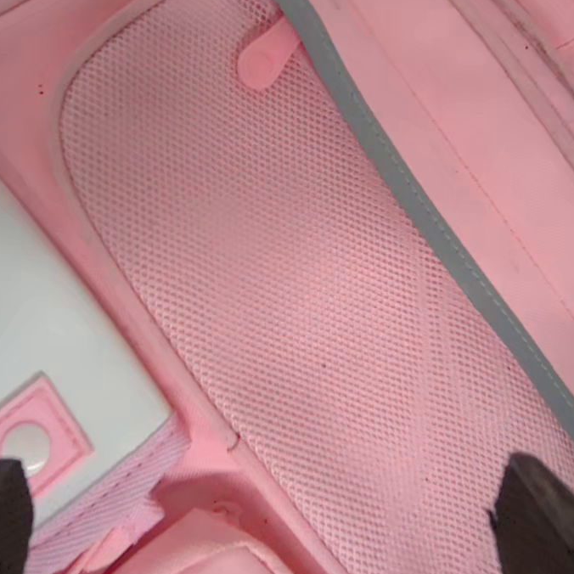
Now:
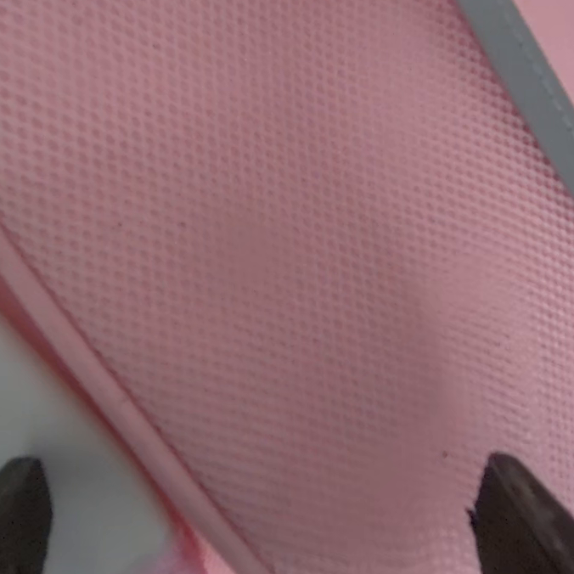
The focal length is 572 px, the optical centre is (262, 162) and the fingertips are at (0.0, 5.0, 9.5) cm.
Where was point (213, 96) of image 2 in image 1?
[202, 159]
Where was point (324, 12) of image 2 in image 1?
[265, 115]
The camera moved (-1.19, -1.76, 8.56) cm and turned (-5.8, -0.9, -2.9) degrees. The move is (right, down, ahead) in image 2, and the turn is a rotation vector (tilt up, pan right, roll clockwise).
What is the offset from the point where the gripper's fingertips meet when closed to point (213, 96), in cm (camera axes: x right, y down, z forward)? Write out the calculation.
In image 1: (202, 159)
Lens distortion: small
Corrected for the turn = (202, 159) rotated by (5.8, 0.9, 2.9) degrees = (212, 98)
Shift in y = 98 - 96 = 2 px, too small to triangulate
Depth by eye ≈ 10.4 cm
Right of the camera = (x - centre x) · depth / focal length = (213 - 262) · 10.4 / 572 = -0.9 cm
Down from the camera = (y - centre y) · depth / focal length = (96 - 162) · 10.4 / 572 = -1.2 cm
From the fingertips = (right, down, depth) - fingertips = (-0.9, -1.2, 10.4) - (0.0, 5.0, 9.5) = (-0.9, -6.2, 0.9) cm
If I closed now, would that point be between the fingertips? no
